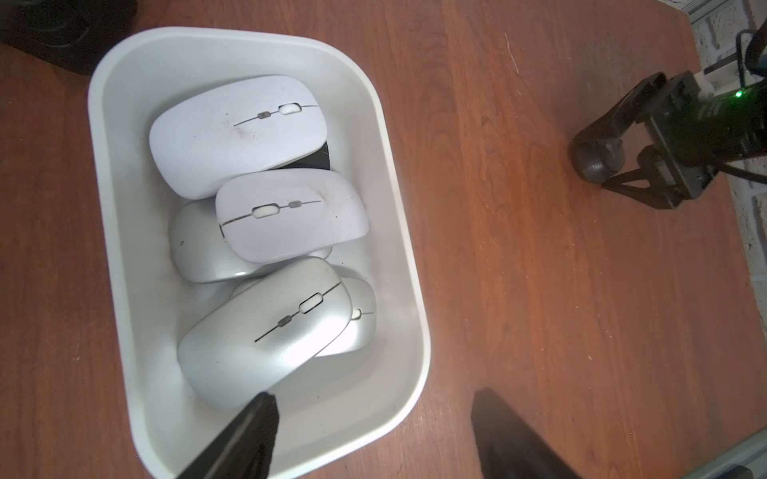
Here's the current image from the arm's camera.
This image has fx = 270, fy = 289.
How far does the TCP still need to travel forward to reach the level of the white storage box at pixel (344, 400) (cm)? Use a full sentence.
The axial distance from the jaws to the white storage box at pixel (344, 400) is 6.7cm.
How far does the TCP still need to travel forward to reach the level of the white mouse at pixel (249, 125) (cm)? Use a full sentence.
The axial distance from the jaws to the white mouse at pixel (249, 125) is 12.4cm.
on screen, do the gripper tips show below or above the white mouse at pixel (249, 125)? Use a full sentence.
In the picture, the gripper tips are below the white mouse at pixel (249, 125).
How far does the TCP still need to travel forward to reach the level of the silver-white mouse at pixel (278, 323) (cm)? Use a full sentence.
The axial distance from the jaws to the silver-white mouse at pixel (278, 323) is 6.8cm.
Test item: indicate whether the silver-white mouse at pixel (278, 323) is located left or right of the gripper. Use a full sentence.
In this image, the silver-white mouse at pixel (278, 323) sits on the gripper's left.
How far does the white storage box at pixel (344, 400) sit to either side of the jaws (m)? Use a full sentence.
The lateral shift required before the jaws line up with the white storage box at pixel (344, 400) is 0.024m to the left.
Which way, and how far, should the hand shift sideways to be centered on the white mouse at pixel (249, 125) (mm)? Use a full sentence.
Seen from the wrist camera, the white mouse at pixel (249, 125) is offset from the fingertips by 82mm to the left.
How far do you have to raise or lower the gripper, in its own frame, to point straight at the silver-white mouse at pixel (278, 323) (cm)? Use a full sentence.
The TCP, moving up or down in the gripper's frame to center on the silver-white mouse at pixel (278, 323), needs to go 2.8cm down.
